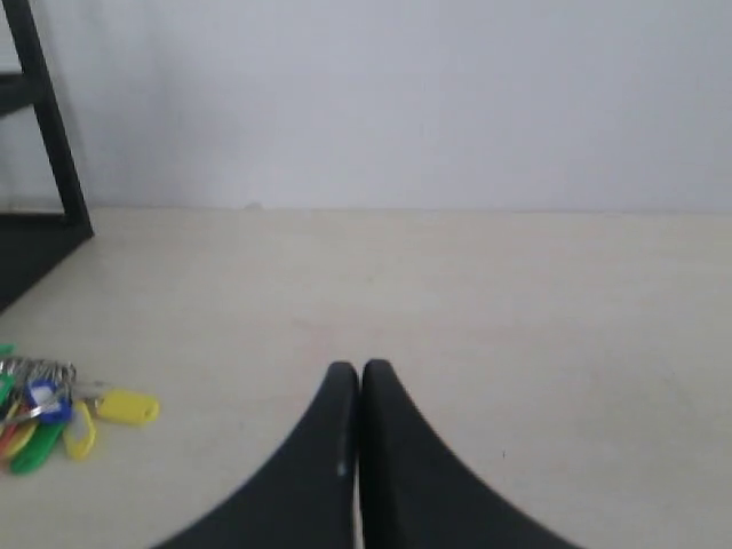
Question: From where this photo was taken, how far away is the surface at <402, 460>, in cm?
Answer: 7.9

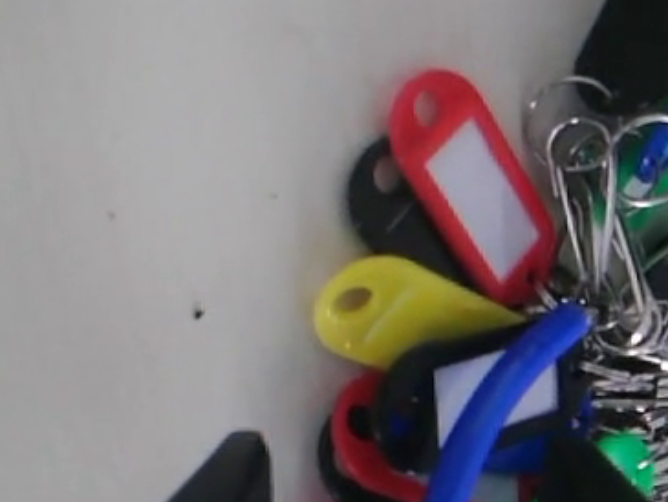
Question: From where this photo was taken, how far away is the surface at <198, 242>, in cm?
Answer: 14.5

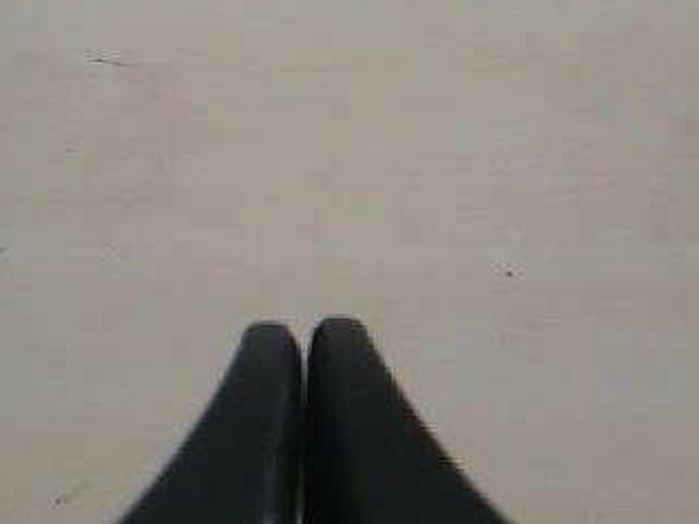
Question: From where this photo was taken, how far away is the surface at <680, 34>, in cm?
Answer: 47.3

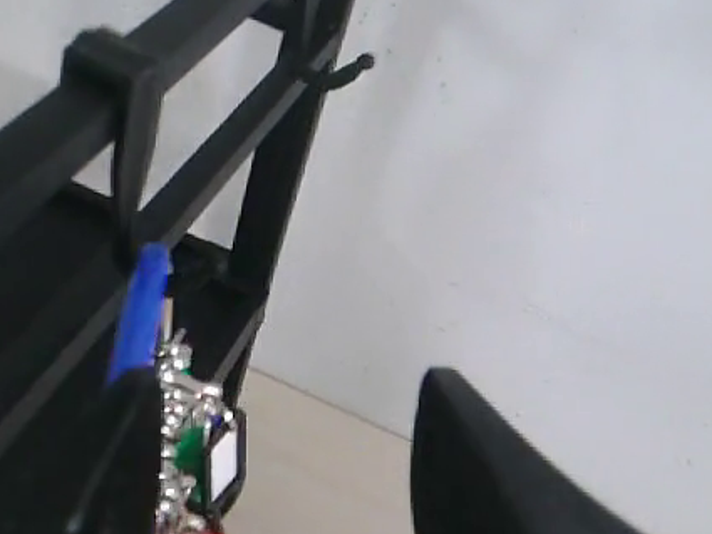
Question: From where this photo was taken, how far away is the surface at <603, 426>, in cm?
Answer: 52.2

